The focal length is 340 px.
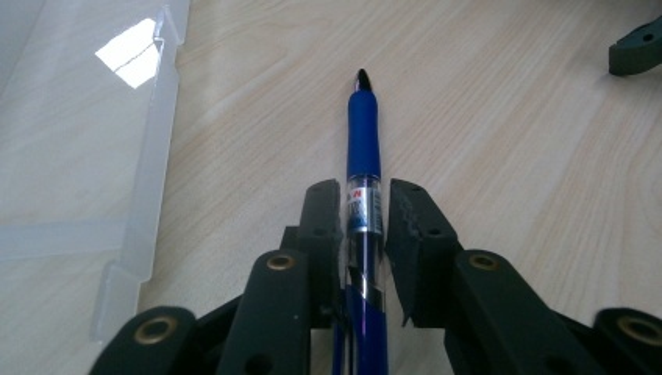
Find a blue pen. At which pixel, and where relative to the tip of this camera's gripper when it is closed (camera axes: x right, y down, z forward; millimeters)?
(363, 147), offset (0, -20, -7)

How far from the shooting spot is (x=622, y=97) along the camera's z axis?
0.15m

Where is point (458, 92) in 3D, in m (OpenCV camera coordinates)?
(0.056, -0.042, 0.149)

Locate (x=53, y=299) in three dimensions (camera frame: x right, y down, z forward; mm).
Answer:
(-82, 33, 99)

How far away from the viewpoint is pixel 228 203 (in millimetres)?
117

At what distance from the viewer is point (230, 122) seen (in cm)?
13.4

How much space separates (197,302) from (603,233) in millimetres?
138

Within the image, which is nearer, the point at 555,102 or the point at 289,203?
the point at 289,203

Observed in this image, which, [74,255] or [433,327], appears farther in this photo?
[74,255]

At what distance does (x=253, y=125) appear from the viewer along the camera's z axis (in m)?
0.13

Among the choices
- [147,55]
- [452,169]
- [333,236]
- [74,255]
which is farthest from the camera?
[147,55]

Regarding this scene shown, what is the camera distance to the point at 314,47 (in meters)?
0.16

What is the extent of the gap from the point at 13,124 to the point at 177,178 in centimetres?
6.9

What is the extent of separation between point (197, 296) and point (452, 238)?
0.08 meters

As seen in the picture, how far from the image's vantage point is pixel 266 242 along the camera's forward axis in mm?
111

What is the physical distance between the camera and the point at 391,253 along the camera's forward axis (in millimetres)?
89

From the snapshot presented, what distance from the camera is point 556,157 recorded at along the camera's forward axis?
13.5 centimetres

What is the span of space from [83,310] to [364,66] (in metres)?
0.14
